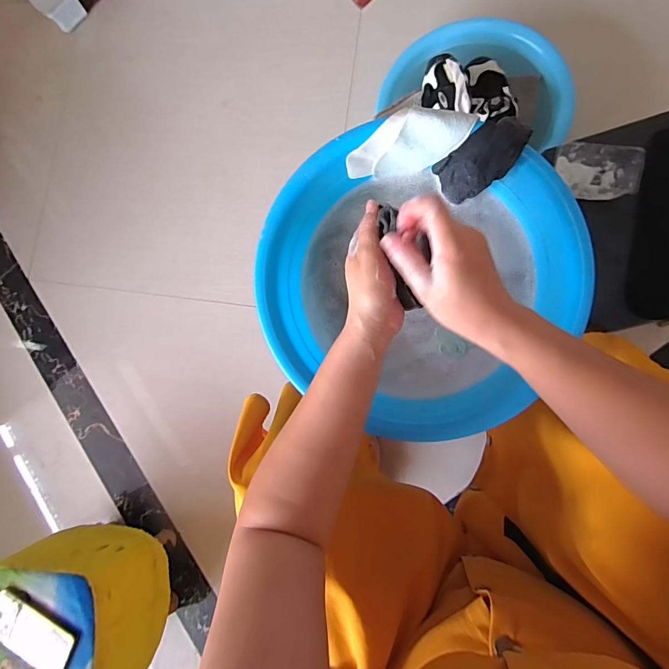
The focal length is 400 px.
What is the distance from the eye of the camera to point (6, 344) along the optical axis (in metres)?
1.265

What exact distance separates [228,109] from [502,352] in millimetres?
930

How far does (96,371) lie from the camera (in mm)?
976

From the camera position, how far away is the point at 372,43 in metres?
0.884

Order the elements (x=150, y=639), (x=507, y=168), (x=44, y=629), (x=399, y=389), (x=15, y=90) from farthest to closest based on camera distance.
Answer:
(x=15, y=90)
(x=150, y=639)
(x=44, y=629)
(x=399, y=389)
(x=507, y=168)

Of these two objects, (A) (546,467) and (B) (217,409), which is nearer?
(A) (546,467)

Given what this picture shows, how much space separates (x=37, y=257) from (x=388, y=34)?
3.377 ft

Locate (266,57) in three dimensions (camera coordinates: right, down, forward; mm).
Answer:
(-167, -682, 943)

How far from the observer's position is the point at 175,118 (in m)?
0.981

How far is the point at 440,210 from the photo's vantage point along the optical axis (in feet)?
0.981

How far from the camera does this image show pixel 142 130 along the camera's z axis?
996 mm

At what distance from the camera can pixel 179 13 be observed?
3.263 feet

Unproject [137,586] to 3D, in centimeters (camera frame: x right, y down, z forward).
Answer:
(-36.4, 46.2, 76.7)

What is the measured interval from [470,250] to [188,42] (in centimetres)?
108.7

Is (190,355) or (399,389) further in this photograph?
(190,355)

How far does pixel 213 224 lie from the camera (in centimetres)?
92.8

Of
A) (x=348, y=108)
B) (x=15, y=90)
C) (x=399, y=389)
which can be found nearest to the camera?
(x=399, y=389)

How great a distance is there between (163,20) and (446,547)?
1.335 meters

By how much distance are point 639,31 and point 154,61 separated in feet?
3.655

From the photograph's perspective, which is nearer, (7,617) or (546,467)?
(546,467)

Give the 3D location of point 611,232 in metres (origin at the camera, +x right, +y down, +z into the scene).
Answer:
(0.350, -0.131, 0.503)

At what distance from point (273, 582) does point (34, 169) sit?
1207mm

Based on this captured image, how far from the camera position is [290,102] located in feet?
3.042
